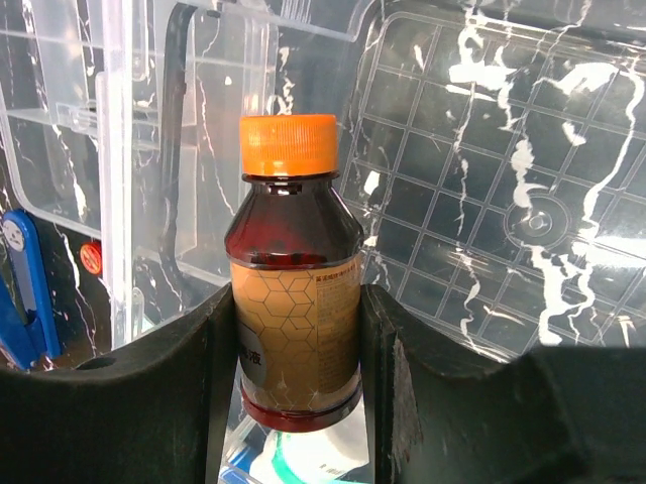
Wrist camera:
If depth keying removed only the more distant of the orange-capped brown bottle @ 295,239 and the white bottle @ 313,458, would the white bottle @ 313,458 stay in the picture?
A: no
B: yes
A
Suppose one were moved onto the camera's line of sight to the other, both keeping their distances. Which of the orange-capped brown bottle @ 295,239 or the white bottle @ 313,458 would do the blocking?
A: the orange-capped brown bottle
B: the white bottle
A
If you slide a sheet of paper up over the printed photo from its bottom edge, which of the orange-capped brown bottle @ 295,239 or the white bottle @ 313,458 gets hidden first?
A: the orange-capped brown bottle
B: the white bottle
B
